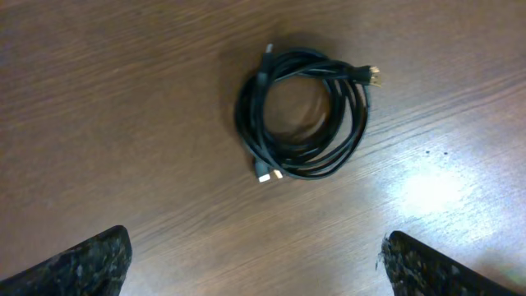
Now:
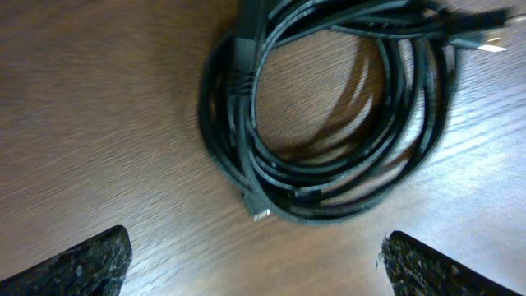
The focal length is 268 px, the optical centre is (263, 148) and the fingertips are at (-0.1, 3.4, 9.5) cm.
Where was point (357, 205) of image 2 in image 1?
[324, 169]
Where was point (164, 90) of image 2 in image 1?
[217, 102]
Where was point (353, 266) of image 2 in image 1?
[324, 227]
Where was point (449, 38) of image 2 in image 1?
[352, 78]
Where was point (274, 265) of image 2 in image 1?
[270, 222]
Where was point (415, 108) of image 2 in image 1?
[347, 115]
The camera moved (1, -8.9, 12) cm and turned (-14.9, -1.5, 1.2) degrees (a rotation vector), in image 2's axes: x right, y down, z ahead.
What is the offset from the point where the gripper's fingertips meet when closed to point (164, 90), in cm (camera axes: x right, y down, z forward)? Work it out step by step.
Match in image 1: (217, 102)
Lens distortion: small
Without the rotation = (217, 102) rotated by (14.9, 1.5, -1.2) degrees = (219, 26)
Disparity in y = 26 - 90 = -64 px
Pixels from centre = 26 - 148 = -122 px
Depth = (focal length × move down - pixels from centre × move ahead) / disparity = (268 × (-8.9) - (-122) × 12) / (-64) = (-2385.2 - (-1464)) / (-64) = -921.2 / (-64) = 14.4 cm
Right of the camera = (x - centre x) × depth / focal length = (164 - 263) × 14.4 / 268 = -5.3 cm
Down from the camera = (y - centre y) × depth / focal length = (90 - 148) × 14.4 / 268 = -3.1 cm
From the fingertips = (right, down, depth) - fingertips = (-5.3, -3.1, 14.4) - (-0.1, 3.4, 9.5) = (-5.2, -6.5, 4.9) cm
Between the fingers? no
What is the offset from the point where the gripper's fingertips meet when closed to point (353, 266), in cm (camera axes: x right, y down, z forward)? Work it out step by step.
Match in image 1: (324, 227)
Lens distortion: small
Without the rotation = (324, 227) rotated by (14.9, 1.5, -1.2) degrees = (330, 154)
Disparity in y = 154 - 266 = -112 px
Pixels from centre = 154 - 148 = 6 px
Depth = (focal length × move down - pixels from centre × move ahead) / disparity = (268 × (-8.9) - 6 × 12) / (-112) = (-2385.2 - 72) / (-112) = -2457.2 / (-112) = 21.9 cm
Right of the camera ≈ 7.5 cm
Down from the camera ≈ 9.8 cm
From the fingertips = (right, down, depth) - fingertips = (7.5, 9.8, 21.9) - (-0.1, 3.4, 9.5) = (7.6, 6.4, 12.4) cm
Between the fingers? no
